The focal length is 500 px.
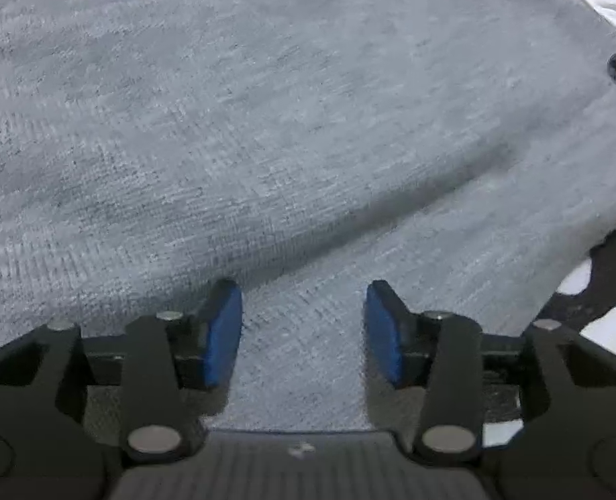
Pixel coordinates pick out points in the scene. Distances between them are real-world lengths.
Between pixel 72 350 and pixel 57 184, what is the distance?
7.1cm

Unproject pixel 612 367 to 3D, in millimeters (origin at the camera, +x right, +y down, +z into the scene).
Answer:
(55, 23, 78)

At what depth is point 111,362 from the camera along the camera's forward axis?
91mm

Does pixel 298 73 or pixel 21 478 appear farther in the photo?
pixel 298 73

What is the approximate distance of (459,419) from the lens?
0.069 meters

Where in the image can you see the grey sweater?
(186,140)

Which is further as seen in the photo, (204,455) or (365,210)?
(365,210)

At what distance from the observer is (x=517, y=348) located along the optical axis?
0.096 meters

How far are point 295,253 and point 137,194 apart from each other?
2.01 inches

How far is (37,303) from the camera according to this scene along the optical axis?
0.397 feet

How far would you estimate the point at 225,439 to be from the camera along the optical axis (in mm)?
66

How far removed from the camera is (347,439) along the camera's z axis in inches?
2.61

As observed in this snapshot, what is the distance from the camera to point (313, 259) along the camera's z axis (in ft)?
0.520

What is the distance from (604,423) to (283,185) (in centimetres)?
11.8

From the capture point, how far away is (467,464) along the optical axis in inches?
2.40

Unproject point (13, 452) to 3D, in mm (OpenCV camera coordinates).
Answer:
(-38, 28, 55)

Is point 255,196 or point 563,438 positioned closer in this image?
point 563,438

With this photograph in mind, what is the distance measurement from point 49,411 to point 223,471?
0.090 ft
